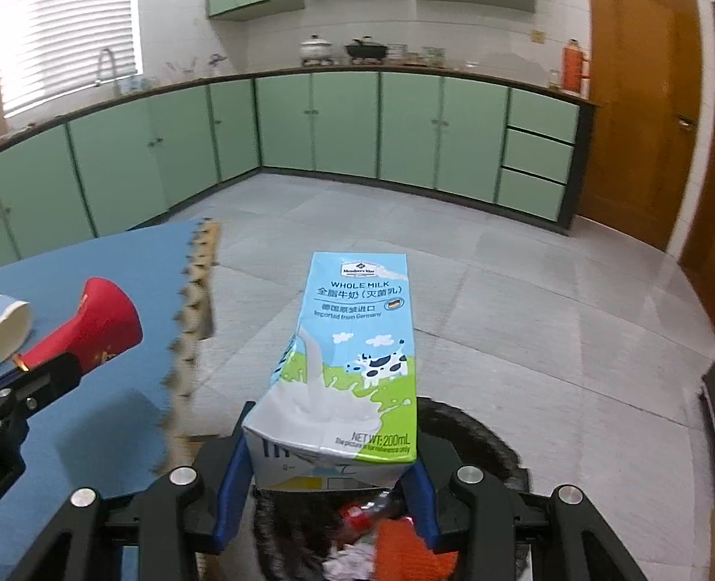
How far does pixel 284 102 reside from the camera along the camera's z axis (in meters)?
2.09

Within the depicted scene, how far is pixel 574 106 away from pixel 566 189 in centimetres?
46.4

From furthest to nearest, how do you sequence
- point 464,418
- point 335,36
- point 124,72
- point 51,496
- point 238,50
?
point 238,50, point 335,36, point 124,72, point 464,418, point 51,496

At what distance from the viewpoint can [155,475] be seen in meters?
0.16

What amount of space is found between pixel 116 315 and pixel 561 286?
1526 millimetres

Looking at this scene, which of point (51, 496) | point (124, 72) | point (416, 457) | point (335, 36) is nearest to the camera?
point (416, 457)

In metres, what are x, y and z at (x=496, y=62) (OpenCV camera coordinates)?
(0.944, -1.510, 1.821)

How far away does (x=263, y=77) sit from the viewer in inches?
80.10

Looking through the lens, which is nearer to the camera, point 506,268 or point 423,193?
point 506,268

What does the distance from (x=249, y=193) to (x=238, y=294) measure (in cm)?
111.1

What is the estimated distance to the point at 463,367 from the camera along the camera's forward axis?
93.8cm

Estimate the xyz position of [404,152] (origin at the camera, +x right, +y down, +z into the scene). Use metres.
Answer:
(0.286, -0.815, 1.953)

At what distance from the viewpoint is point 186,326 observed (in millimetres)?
282

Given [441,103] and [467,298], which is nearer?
[467,298]

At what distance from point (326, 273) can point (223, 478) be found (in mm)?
105

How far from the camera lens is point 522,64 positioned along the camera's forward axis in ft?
5.72

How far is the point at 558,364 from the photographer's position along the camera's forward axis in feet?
3.10

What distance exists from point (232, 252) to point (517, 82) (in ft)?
5.40

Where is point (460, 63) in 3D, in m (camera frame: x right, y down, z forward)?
(0.721, -1.539, 1.934)

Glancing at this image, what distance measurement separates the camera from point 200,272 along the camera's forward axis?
359mm

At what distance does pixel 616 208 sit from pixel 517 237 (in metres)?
1.07

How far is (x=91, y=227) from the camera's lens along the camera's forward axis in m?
1.37

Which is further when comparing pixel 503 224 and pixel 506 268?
pixel 503 224
